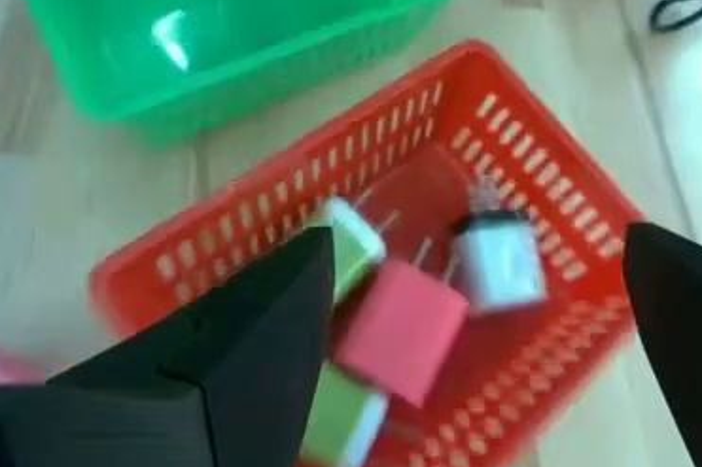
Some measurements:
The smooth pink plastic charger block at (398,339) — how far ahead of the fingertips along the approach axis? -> Close to 7.4 cm.
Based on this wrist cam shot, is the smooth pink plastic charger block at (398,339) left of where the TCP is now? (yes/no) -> Yes
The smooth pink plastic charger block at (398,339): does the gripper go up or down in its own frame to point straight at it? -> Go down.
